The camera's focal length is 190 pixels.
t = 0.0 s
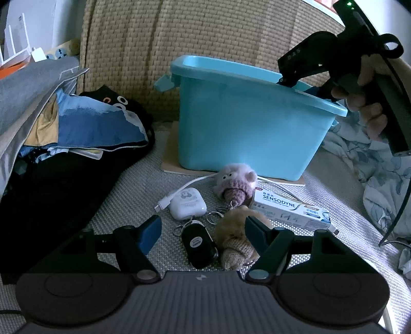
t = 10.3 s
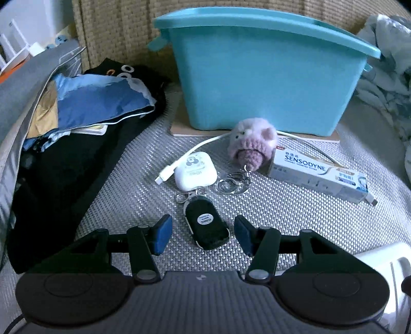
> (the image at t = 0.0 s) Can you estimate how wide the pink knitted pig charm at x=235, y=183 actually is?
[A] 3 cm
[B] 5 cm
[B] 5 cm
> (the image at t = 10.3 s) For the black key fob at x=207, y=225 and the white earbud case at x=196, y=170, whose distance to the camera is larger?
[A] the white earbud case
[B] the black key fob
[A] the white earbud case
